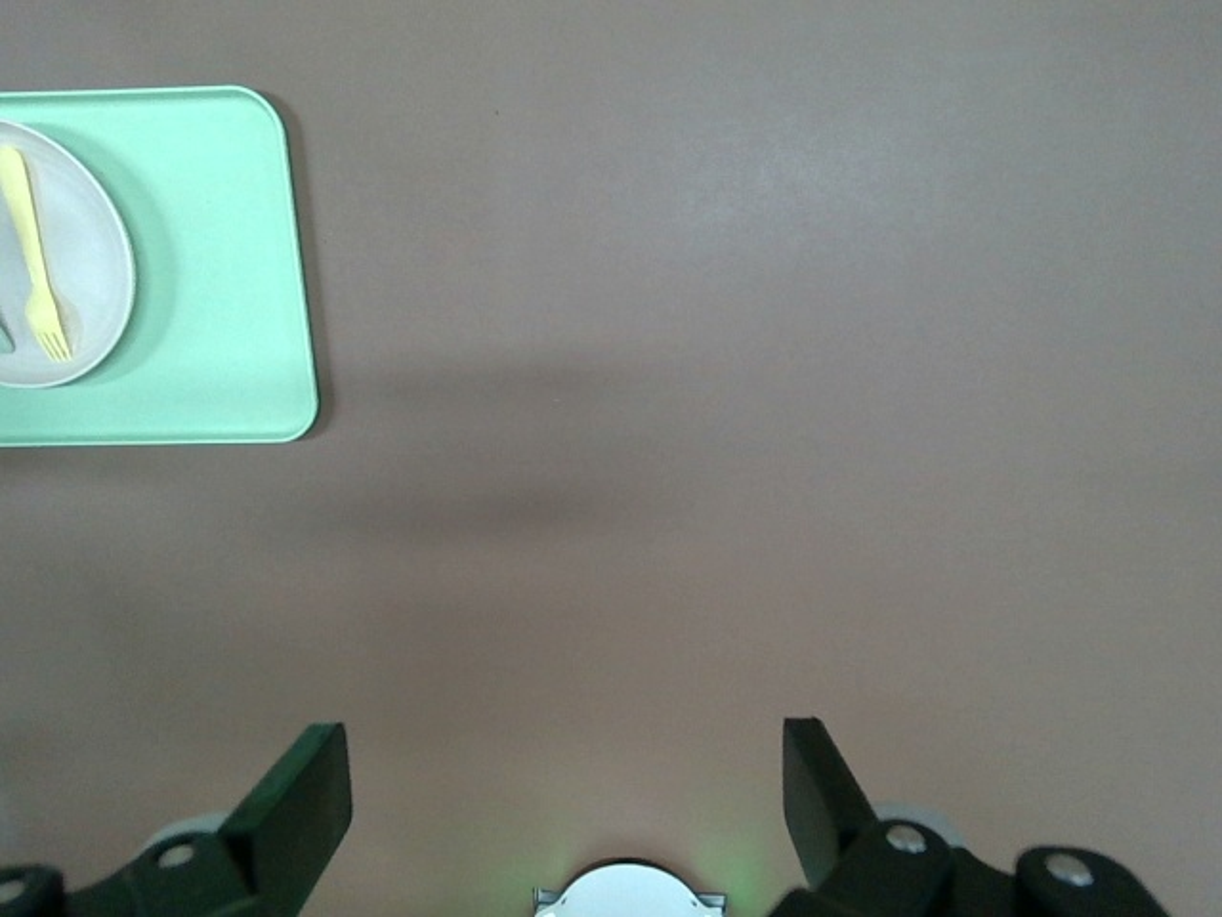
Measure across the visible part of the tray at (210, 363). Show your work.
True span ~ 26.9 cm
Opposite edges: (153, 91), (158, 442)
Span in the image = sqrt((158 - 153)**2 + (442 - 91)**2) = 351 px
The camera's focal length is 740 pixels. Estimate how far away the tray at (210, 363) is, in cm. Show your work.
Depth = focal length * true span / span in the image = 740 * 26.9 / 351 = 56.7 cm
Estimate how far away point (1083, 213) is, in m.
0.530
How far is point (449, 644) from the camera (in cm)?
64.5
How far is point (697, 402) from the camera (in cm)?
58.0
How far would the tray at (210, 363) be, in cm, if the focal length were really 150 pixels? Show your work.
Depth = focal length * true span / span in the image = 150 * 26.9 / 351 = 11.5 cm
